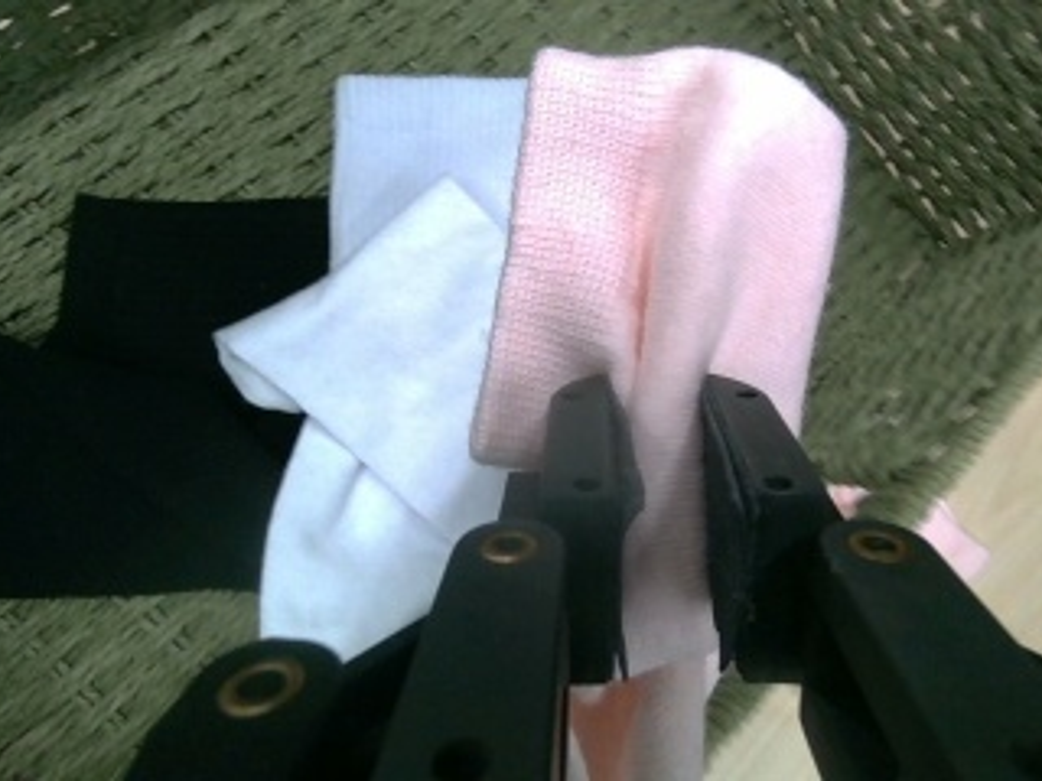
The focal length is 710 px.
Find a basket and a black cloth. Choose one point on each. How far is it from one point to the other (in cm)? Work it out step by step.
Basket: at (1033, 109), depth ≈ 23.8 cm
Black cloth: at (89, 460), depth ≈ 20.0 cm
Offset in the image plane ≈ 31.5 cm
Depth offset = 23.8 − 20.0 = 3.8 cm
Total distance = √(offset in the image plane² + depth offset²) = √(31.5² + 3.8²) = 31.7 cm
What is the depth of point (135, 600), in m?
0.213
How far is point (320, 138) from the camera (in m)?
0.241
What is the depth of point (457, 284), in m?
0.218
